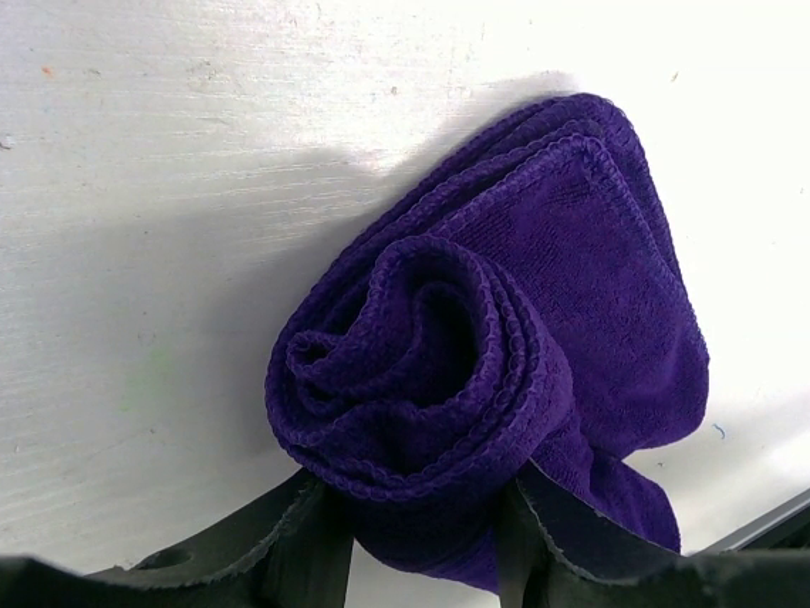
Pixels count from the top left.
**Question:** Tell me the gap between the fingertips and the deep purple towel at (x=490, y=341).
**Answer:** Roughly 4.9cm.

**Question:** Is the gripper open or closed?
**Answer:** The gripper is partly open, with its fingers around some fabric.

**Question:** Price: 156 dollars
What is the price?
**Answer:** The price is 156 dollars.

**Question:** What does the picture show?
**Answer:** A dark gripper holds a folded and rolled purple cloth on a white surface with a few small marks.

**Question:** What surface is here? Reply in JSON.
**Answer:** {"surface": "white tabletop-like surface with small marks and stains"}

